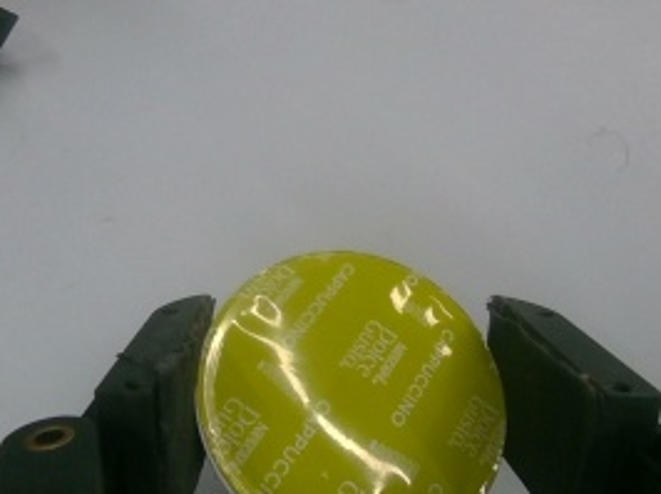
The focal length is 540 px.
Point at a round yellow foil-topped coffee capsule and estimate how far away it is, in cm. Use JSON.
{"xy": [349, 403], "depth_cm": 8.3}
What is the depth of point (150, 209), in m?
0.16
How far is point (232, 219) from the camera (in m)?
0.16
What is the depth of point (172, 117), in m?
0.18
